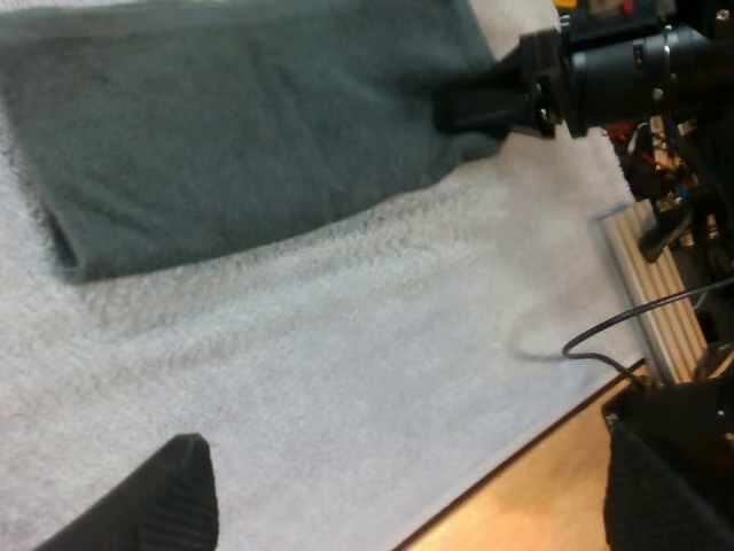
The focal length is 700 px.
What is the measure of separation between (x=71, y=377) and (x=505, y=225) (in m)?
0.330

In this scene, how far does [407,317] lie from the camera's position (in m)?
0.439

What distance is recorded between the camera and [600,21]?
0.389 meters

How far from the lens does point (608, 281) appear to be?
1.963ft

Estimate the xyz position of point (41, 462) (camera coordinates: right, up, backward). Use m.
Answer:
(-0.139, -0.071, -0.288)

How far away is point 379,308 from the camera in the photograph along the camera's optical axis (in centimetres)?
42.6

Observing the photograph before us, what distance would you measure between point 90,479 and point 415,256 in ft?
0.783

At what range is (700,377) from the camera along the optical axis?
0.600m

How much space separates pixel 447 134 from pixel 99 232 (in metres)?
0.253

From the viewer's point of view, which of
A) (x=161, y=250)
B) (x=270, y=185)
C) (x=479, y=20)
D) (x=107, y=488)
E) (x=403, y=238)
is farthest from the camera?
(x=479, y=20)

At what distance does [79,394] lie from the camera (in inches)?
11.99

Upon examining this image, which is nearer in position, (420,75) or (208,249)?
(208,249)

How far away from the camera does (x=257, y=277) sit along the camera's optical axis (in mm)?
376

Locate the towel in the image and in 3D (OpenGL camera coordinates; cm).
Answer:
(231,127), at (-8.4, 9.0, -39.2)

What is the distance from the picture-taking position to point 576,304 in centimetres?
55.8

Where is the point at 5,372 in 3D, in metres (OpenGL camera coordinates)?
(-0.154, -0.034, -0.288)

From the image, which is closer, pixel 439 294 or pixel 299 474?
pixel 299 474

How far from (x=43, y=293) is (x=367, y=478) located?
0.191m
